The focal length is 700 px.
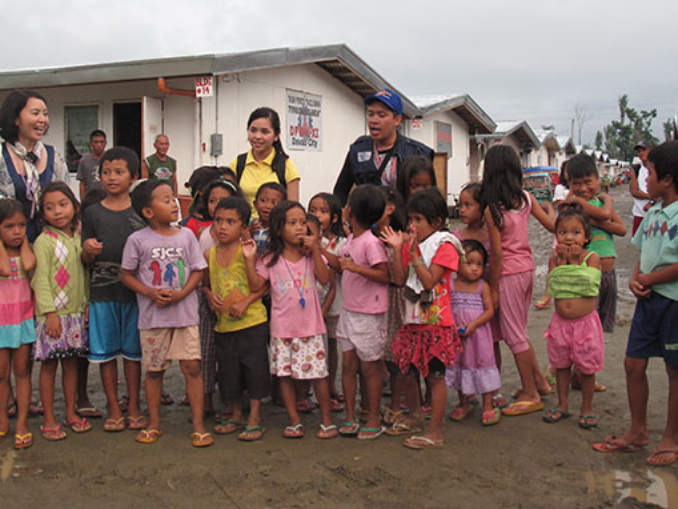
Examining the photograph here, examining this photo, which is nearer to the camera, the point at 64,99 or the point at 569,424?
the point at 569,424

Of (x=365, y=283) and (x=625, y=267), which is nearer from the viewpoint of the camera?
(x=365, y=283)

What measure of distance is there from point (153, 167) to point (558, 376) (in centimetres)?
751

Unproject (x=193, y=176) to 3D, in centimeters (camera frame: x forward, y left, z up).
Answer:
(461, 97, 52)

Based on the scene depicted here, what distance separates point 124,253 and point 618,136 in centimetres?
8224

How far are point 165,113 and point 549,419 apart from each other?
28.8ft

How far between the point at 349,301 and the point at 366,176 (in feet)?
3.53

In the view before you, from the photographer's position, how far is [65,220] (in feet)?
12.7

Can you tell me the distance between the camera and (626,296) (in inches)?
331

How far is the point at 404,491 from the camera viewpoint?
3142mm

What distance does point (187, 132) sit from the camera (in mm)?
11110

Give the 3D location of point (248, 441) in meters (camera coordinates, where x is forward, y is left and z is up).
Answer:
(3.79, 0.49, -1.02)

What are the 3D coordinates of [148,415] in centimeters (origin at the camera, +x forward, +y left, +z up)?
(429, 118, -99)

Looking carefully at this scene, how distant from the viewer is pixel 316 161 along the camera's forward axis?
13.6 meters

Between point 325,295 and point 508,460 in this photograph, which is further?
point 325,295

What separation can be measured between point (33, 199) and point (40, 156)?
295mm

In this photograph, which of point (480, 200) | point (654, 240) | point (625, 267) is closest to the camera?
point (654, 240)

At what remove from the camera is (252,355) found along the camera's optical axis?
12.9 ft

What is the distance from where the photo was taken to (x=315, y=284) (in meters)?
3.92

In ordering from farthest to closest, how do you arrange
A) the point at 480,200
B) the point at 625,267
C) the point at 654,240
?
the point at 625,267 → the point at 480,200 → the point at 654,240

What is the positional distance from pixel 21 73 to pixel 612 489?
11.1 metres

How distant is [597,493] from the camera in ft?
10.2

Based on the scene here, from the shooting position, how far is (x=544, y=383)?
4.53 m
